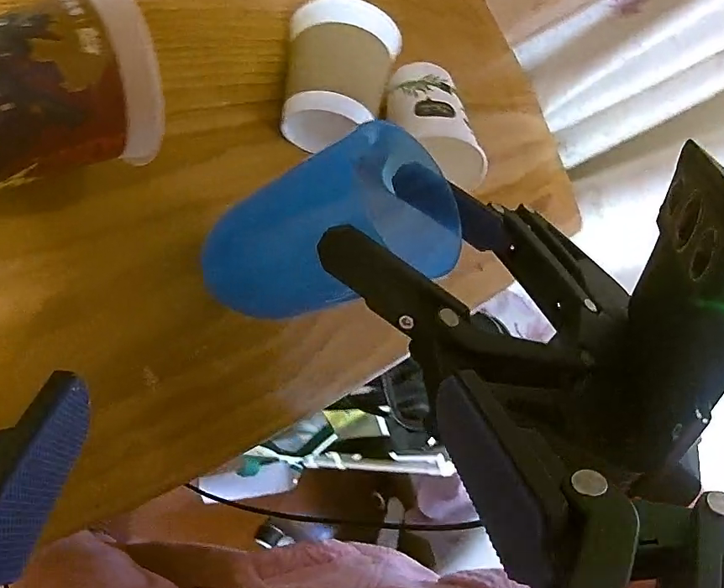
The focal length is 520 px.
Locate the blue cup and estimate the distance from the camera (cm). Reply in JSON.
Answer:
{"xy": [308, 234], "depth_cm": 19.0}

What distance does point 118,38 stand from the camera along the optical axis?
0.148m

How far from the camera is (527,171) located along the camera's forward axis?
0.544m

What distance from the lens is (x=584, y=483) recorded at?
0.264 feet

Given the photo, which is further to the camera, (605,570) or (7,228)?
(7,228)

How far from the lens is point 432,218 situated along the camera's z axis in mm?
206

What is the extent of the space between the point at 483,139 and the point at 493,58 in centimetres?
15.7

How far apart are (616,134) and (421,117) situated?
0.475 metres

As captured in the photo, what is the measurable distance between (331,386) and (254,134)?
0.152 m

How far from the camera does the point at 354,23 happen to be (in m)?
0.272

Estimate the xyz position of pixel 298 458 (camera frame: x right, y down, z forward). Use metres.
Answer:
(-0.093, 0.265, 0.797)

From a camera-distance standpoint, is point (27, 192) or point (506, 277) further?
point (506, 277)

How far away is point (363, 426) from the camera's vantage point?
0.876 m

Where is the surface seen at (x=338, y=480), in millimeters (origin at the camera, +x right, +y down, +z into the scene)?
(-43, 441, 1171)

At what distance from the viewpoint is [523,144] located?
21.95 inches

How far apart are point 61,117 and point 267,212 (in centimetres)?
8.7

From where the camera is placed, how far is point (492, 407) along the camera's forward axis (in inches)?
3.96
